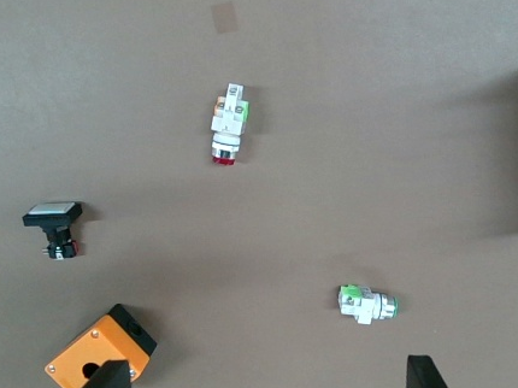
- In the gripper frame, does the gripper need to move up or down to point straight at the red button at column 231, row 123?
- up
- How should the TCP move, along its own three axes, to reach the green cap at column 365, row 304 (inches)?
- 3.2 inches to the right; 3.6 inches down; 13.6 inches forward
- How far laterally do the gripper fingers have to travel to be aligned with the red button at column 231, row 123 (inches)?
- 2.4 inches to the left
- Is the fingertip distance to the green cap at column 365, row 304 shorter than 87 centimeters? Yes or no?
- yes
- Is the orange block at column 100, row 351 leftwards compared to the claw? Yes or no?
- yes
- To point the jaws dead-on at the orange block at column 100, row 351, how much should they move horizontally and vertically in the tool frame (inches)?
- 8.0 inches to the left; 5.3 inches down
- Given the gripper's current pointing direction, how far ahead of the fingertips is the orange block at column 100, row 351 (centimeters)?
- 31.7 centimeters
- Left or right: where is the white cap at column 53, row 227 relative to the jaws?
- left
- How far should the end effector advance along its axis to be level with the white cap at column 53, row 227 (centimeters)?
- 33.4 centimeters
